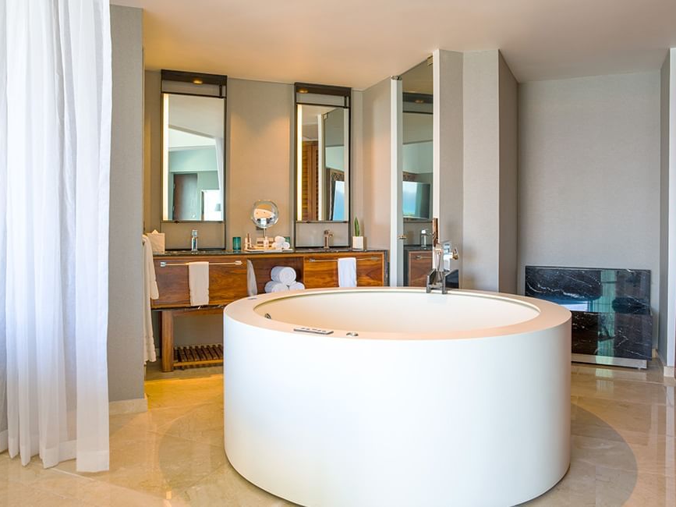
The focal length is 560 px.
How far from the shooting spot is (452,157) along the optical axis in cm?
401

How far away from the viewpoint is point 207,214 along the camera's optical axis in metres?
4.54

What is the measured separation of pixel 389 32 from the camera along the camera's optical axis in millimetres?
3576

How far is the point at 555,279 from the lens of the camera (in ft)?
15.4

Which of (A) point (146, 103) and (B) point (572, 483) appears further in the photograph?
(A) point (146, 103)

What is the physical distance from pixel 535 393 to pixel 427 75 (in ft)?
8.99

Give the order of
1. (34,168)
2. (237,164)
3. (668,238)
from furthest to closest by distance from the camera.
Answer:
(237,164) → (668,238) → (34,168)

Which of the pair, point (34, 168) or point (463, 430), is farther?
point (34, 168)

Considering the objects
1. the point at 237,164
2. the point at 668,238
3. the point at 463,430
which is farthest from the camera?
the point at 237,164

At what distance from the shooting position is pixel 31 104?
240 centimetres

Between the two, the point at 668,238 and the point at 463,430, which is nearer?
the point at 463,430

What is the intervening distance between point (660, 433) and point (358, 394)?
1880 mm

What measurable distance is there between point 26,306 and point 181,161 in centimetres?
224

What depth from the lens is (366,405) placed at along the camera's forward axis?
191 centimetres

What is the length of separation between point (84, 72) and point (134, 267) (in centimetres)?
126

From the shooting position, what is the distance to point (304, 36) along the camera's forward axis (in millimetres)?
3646

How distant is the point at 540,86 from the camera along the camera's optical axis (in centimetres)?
481

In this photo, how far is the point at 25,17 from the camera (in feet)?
7.77

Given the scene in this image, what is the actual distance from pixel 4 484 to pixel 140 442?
0.61 meters

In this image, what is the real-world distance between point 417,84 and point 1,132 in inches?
112

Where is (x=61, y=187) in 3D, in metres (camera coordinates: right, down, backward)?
(-1.17, -0.28, -2.38)

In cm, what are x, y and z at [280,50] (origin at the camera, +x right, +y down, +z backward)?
(-40, -142, -393)

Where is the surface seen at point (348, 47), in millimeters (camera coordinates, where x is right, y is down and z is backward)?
(70, -1424, -3881)
